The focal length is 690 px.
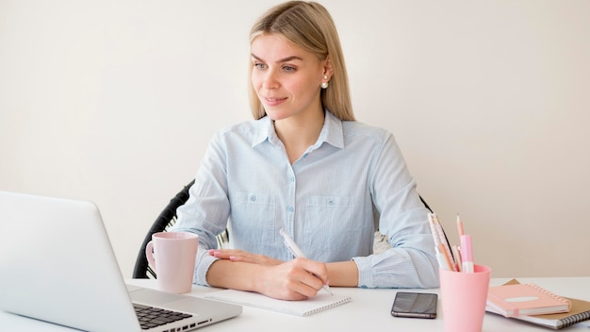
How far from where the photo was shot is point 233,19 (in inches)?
86.7

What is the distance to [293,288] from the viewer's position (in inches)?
48.0

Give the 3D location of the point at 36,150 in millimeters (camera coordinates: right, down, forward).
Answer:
(-908, -55, 2426)

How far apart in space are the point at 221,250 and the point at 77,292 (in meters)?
0.52

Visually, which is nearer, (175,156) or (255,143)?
(255,143)

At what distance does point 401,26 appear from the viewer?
2082 mm

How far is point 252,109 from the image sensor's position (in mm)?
1916

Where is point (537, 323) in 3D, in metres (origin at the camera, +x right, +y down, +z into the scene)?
(0.38, 0.25, 1.08)

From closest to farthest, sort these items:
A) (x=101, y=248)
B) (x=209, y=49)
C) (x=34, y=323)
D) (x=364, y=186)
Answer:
1. (x=101, y=248)
2. (x=34, y=323)
3. (x=364, y=186)
4. (x=209, y=49)

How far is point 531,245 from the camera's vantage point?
83.2 inches

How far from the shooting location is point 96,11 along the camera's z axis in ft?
7.66

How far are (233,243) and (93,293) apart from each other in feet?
3.01

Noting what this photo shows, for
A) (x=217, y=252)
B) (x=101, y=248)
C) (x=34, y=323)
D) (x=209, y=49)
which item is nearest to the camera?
(x=101, y=248)

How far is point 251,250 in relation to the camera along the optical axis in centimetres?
182

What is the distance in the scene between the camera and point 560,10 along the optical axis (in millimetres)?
2021

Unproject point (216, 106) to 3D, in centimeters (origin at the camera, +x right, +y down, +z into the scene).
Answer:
(-26, -19, 224)

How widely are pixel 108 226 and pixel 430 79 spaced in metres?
1.19

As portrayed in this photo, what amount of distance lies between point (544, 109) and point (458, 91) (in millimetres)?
255

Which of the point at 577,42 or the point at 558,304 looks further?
the point at 577,42

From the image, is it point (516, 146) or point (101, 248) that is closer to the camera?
point (101, 248)

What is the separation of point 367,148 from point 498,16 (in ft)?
2.03

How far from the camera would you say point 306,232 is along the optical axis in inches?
69.6

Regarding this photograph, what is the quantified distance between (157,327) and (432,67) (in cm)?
134
